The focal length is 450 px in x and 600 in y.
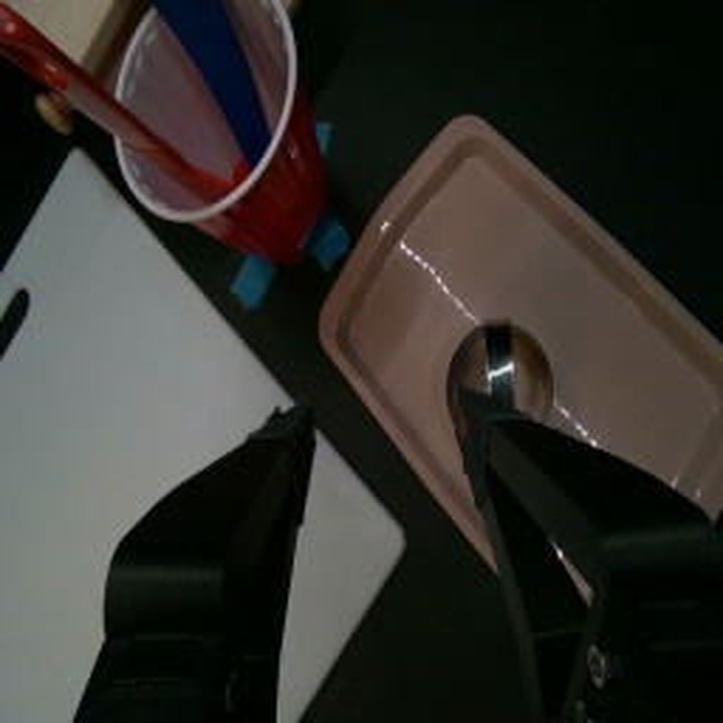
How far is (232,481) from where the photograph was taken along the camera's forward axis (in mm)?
92

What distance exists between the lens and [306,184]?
0.788 ft

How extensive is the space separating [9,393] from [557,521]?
1.364 ft

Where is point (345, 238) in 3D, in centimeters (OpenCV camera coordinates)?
(-1.2, -5.9, 29.2)

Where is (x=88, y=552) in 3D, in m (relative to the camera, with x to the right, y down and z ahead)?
(-0.195, 0.102, 0.311)

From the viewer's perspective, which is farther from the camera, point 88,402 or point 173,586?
point 88,402

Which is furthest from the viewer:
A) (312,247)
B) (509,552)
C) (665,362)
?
(312,247)

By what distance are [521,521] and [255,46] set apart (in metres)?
0.210

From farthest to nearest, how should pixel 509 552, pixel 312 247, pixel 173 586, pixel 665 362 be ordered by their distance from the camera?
pixel 312 247, pixel 665 362, pixel 509 552, pixel 173 586

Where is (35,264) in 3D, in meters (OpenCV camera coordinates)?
(-0.273, -0.059, 0.364)

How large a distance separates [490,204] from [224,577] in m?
0.248

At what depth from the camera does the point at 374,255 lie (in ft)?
0.917

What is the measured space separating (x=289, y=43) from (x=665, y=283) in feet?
0.718

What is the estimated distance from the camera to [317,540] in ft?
0.892

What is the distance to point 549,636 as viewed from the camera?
100 millimetres

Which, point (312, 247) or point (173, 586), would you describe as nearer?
point (173, 586)

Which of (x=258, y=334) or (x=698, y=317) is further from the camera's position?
(x=258, y=334)

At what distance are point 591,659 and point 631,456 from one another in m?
0.190

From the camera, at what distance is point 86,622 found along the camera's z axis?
0.303 m

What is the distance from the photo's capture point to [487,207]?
0.275 m

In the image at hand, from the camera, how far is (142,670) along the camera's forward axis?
0.219 feet

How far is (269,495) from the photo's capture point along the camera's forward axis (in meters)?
0.095

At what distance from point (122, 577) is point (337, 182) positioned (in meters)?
0.263
